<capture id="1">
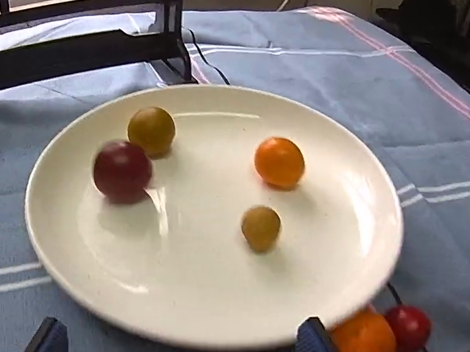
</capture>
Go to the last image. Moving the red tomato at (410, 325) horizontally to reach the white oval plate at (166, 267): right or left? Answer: left
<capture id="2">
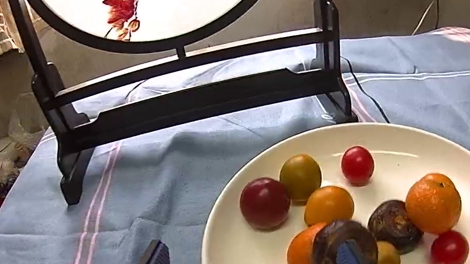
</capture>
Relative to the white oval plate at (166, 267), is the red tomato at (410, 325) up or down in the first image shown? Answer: down
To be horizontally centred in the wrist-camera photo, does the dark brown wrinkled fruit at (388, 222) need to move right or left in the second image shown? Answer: left
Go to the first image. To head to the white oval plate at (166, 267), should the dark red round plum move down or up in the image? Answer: down
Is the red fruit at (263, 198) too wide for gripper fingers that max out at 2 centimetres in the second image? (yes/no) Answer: Yes
